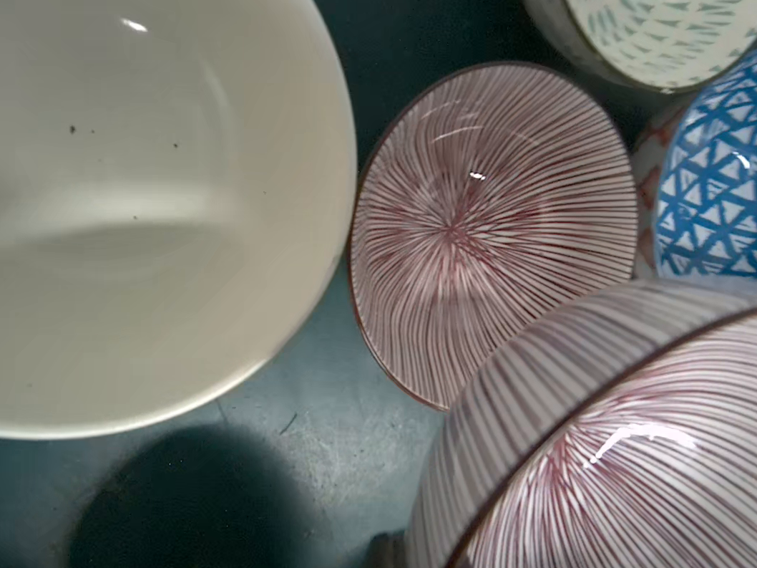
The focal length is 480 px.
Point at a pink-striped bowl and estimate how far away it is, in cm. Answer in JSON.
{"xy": [496, 206], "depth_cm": 18.2}
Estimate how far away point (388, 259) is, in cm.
16.7
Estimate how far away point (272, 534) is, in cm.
22.0
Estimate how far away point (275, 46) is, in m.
0.12
